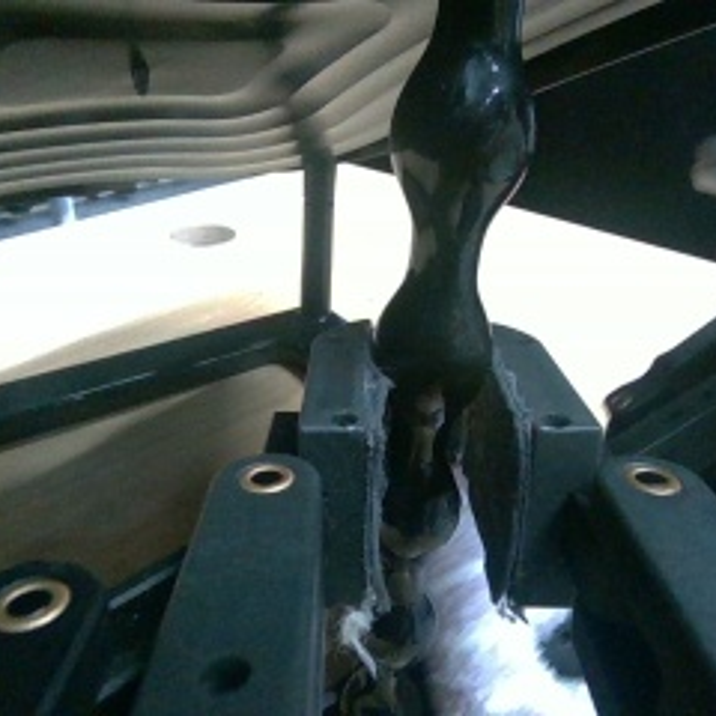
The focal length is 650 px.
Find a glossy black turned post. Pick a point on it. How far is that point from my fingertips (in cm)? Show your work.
Where the fingertips would meet: pixel (416, 401), depth ≈ 11.4 cm
Glossy black turned post: pixel (463, 105), depth ≈ 7.6 cm
Forward = object depth - fingertip depth = 7.6 - 11.4 = -3.8 cm
Right of the fingertips ≈ 0.3 cm
Down from the fingertips ≈ -3.7 cm
Distance = sqrt(forward^2 + right^2 + down^2) = sqrt((-3.8)^2 + 0.3^2 + (-3.7)^2) = 5.3 cm
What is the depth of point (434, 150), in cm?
7.9
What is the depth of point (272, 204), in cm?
56.3
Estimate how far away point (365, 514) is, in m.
0.081
